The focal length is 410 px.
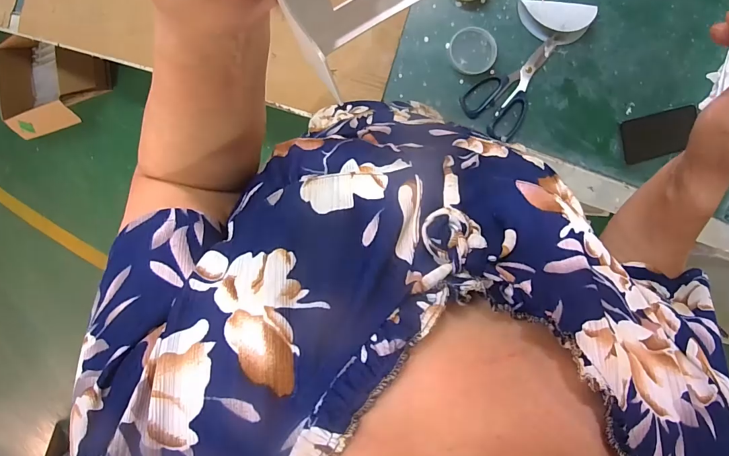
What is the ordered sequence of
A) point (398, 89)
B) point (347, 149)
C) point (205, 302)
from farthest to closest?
point (398, 89) > point (347, 149) > point (205, 302)

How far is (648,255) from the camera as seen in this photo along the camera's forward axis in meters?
0.282

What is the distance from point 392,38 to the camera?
0.531 metres

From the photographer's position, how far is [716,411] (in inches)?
5.98

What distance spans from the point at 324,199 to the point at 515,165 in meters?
0.131

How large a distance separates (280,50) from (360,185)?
434 millimetres

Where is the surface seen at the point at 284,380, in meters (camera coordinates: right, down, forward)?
(-0.032, 0.060, 0.153)

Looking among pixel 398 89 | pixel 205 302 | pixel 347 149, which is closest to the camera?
pixel 205 302

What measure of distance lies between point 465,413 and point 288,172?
156 millimetres

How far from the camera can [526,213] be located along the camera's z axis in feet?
0.744

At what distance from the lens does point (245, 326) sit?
169 mm

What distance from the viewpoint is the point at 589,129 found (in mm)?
538

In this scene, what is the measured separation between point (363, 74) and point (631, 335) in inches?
19.07

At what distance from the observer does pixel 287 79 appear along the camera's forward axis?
587mm

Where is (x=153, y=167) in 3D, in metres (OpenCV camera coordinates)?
(-0.137, -0.034, 0.240)

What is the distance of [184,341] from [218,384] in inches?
0.98

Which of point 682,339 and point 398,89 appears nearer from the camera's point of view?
point 682,339

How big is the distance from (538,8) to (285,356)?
1.726ft

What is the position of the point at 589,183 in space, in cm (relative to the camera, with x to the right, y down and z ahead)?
(34.3, -6.1, 56.3)

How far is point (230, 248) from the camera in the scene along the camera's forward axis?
212 millimetres

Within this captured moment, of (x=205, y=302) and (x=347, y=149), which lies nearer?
(x=205, y=302)

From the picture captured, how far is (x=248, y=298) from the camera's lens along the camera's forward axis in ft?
0.588
